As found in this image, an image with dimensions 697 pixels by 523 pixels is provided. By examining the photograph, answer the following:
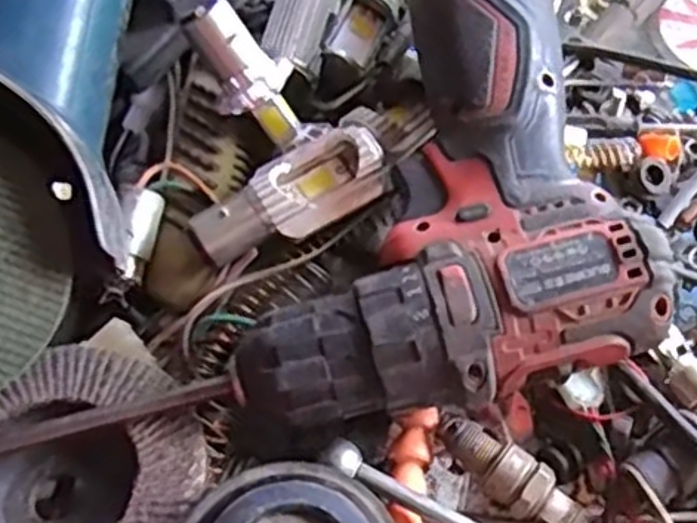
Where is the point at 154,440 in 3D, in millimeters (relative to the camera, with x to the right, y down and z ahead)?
(-61, 58, 282)

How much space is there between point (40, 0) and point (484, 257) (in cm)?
17.0

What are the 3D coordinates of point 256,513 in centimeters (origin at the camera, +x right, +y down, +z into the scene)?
(-2.7, 7.5, 25.5)

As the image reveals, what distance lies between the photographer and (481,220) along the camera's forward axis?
0.28 metres

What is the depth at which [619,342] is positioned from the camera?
266mm

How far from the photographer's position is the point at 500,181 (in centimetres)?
28.9

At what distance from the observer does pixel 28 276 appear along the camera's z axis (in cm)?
26.4

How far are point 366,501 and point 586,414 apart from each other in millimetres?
84

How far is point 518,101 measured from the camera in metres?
0.30

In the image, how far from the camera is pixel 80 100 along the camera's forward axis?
1.018 ft

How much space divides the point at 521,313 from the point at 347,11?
0.18 meters

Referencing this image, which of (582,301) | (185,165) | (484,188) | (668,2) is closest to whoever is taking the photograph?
(582,301)

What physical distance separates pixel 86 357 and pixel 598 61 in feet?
0.82

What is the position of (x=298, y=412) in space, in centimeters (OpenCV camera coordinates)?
(-1.5, 4.8, 26.9)

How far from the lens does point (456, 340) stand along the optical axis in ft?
0.85

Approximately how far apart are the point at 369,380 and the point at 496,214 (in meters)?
0.07

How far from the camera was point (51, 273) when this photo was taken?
0.867 ft

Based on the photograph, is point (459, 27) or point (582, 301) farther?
point (459, 27)

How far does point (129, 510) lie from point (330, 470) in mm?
61

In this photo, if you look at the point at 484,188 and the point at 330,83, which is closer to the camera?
the point at 484,188

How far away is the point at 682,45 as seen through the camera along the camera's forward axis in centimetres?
39.1

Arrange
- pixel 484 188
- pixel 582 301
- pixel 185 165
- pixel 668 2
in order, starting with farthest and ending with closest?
1. pixel 668 2
2. pixel 185 165
3. pixel 484 188
4. pixel 582 301
